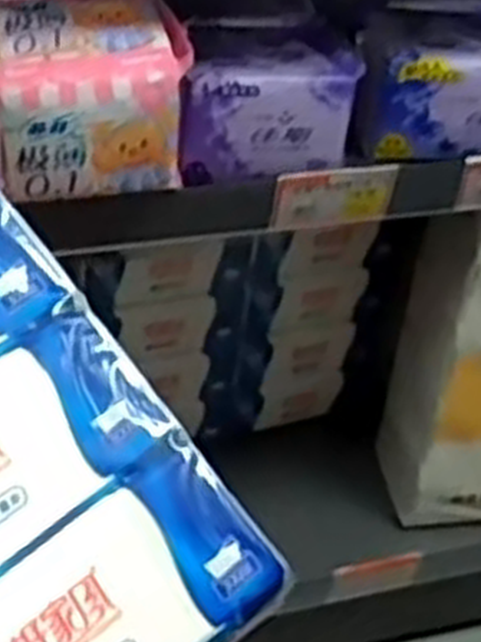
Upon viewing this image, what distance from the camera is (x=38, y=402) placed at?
35.8 cm

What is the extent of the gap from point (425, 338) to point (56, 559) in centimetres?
53.4

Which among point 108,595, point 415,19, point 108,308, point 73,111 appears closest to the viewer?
point 108,595

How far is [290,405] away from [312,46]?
0.406m

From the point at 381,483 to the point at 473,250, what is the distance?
27.9 cm

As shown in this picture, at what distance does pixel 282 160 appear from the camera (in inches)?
24.25

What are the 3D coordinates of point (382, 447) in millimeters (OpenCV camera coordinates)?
(119, 105, 946)

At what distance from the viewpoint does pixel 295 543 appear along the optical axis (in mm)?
880

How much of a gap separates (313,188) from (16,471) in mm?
322

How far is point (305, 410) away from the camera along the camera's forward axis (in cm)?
95.8

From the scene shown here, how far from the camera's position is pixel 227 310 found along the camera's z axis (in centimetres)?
83.7

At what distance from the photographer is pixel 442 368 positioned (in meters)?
0.805

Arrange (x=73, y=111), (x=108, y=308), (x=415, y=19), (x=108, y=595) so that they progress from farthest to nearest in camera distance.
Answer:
(x=108, y=308), (x=415, y=19), (x=73, y=111), (x=108, y=595)

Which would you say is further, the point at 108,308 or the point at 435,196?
the point at 108,308

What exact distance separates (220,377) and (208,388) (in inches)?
0.52

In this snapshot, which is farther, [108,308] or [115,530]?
[108,308]

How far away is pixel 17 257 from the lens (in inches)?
14.54

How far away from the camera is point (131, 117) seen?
54.3 cm

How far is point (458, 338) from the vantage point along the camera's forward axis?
2.539ft

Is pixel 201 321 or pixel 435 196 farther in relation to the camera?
pixel 201 321

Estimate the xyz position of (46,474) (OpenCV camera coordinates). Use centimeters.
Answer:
(-6.1, 4.8, 35.2)

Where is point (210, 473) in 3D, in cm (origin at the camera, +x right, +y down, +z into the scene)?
(-1.0, 4.9, 36.3)

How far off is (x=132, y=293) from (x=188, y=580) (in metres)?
0.447
